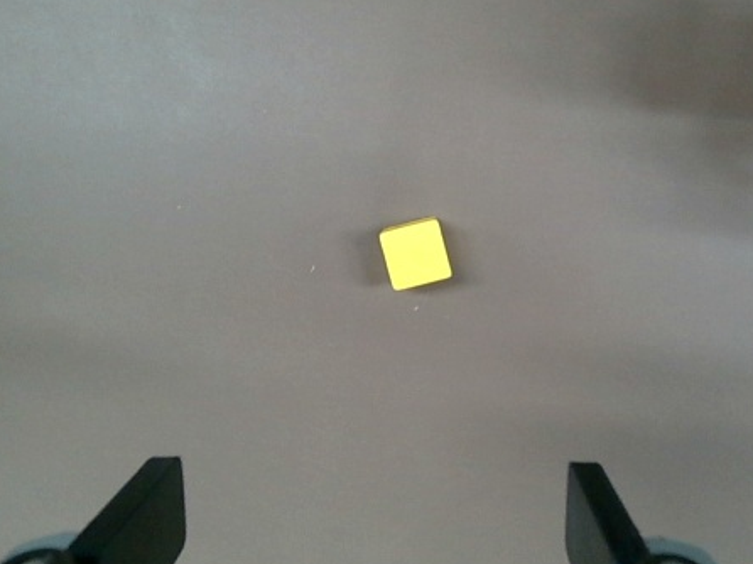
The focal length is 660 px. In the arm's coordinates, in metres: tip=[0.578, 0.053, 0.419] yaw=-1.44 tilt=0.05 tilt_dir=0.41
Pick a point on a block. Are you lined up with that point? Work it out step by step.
Block: pixel (414, 250)
Spot straight below the gripper: (414, 283)
Offset right in the picture ≈ 0.000 m
Offset up in the picture ≈ 0.026 m
Picture right, in the arm's axes = (cos(yaw), sin(yaw)) = (cos(-1.44), sin(-1.44)) = (0.130, -0.991)
Picture up, in the arm's axes = (-sin(yaw), cos(yaw)) = (0.991, 0.130)
Move = offset right × picture right + offset up × picture up = 0.000 × (0.130, -0.991) + 0.026 × (0.991, 0.130) = (0.026, 0.003) m
Target = tip + move = (0.578, 0.053) + (0.026, 0.003) = (0.604, 0.056) m
Distance to move = √(0.026² + 0.003²) = 0.026 m
Lined up (within 0.02 m)? 0.026 ≥ 0.02, so no
